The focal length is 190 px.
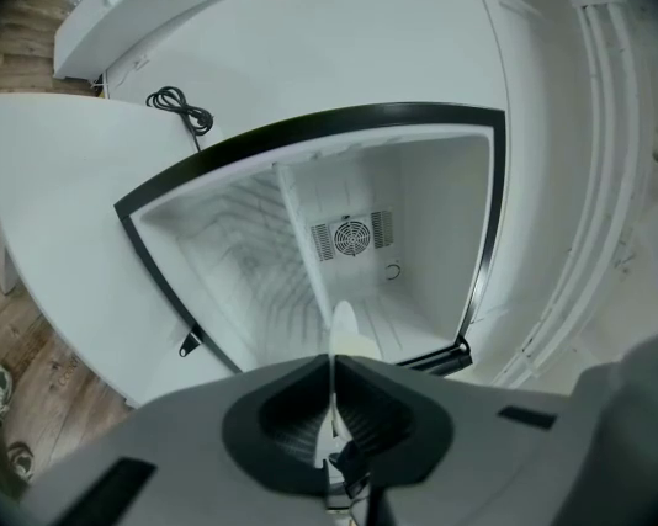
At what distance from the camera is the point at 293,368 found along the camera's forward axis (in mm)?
86

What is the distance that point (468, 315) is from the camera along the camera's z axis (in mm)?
277

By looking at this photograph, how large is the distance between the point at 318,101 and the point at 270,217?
1.041 ft

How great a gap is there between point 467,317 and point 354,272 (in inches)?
10.56

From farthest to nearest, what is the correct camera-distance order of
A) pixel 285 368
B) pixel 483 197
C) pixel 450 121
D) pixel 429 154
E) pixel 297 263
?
pixel 297 263
pixel 429 154
pixel 483 197
pixel 450 121
pixel 285 368

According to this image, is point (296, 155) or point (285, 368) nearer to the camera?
point (285, 368)

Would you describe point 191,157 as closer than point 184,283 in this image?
Yes

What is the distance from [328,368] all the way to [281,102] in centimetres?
53.7

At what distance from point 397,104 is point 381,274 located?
1.271ft

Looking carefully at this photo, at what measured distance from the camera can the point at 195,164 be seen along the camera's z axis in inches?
5.37

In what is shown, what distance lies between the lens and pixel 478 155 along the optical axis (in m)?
0.162

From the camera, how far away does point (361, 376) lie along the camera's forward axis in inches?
3.16

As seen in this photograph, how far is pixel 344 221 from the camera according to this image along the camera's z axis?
0.384 meters

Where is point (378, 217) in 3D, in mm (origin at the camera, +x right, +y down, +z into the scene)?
(109, -100, 393)

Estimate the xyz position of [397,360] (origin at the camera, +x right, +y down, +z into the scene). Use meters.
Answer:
(0.131, 0.188, 0.321)

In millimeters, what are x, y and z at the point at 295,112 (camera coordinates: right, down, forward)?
(-85, -370, 383)

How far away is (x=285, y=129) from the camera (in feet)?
0.437

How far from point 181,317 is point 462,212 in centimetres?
42.7

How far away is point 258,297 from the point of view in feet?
1.408

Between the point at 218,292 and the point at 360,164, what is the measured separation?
13.67 inches

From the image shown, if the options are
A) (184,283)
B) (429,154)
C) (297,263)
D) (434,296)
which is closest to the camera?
(184,283)

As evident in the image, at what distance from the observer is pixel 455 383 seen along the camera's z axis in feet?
0.195

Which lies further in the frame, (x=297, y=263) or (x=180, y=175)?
(x=297, y=263)
